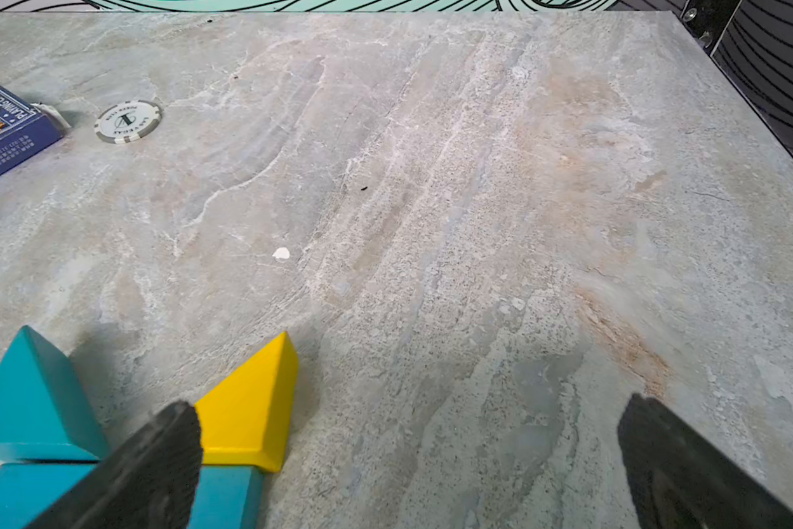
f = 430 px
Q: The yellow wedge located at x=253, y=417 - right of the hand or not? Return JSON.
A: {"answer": false}
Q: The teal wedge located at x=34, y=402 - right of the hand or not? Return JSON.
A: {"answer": false}
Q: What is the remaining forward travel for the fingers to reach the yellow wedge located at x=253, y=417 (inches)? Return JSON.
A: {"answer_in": 1.6}
